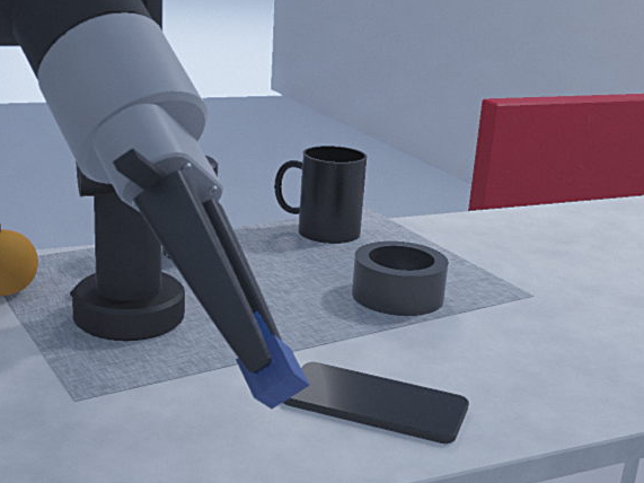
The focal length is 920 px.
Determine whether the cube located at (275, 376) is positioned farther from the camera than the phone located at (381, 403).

no

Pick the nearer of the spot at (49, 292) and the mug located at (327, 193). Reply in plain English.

The spot at (49, 292) and the mug located at (327, 193) differ in depth, and the closer of them is the spot at (49, 292).

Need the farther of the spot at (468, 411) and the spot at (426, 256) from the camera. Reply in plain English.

Comparing the spot at (426, 256) and the spot at (468, 411), the more distant object is the spot at (426, 256).

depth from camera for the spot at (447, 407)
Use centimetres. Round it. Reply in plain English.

The distance between the lens and the spot at (447, 407) is 83 cm.

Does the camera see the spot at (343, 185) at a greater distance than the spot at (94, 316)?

yes

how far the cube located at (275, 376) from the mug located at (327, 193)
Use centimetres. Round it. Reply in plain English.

The distance separating the cube located at (275, 376) and the mug located at (327, 193) is roughly 80 cm.

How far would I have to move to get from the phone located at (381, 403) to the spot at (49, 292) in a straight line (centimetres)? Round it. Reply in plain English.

Measured point to point, the phone located at (381, 403) and the spot at (49, 292) are 41 cm apart.

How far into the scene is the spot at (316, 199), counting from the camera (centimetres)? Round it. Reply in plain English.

The camera is separated from the spot at (316, 199) by 120 cm.

